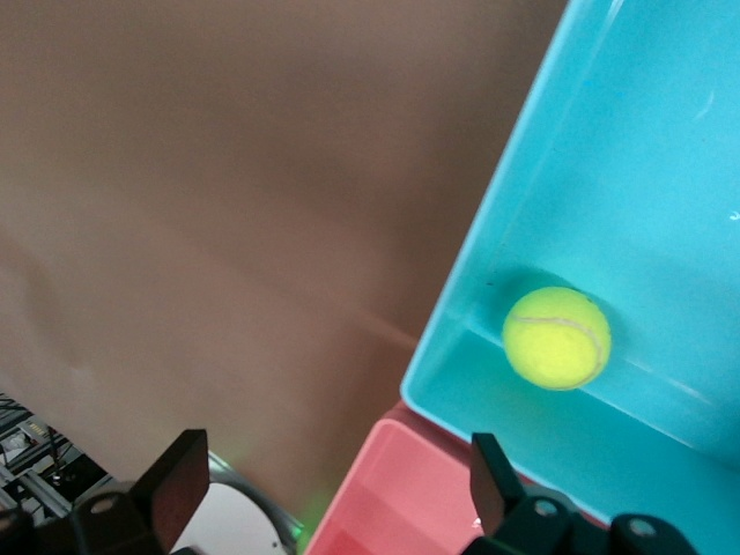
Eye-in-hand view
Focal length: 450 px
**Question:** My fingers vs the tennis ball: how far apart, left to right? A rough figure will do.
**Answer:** 136 mm right

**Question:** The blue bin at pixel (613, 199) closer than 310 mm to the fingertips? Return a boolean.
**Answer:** true

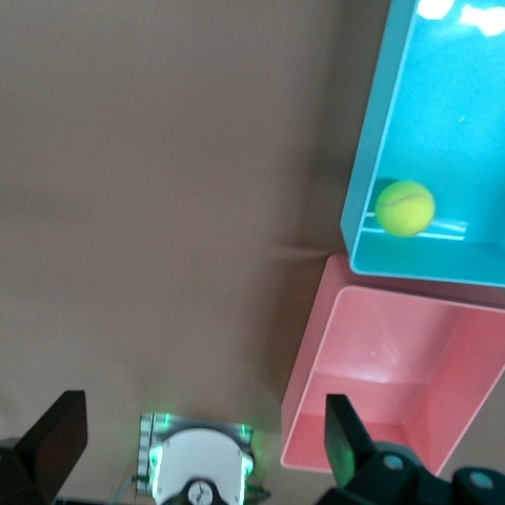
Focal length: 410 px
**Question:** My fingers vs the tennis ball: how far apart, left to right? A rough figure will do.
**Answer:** 201 mm right

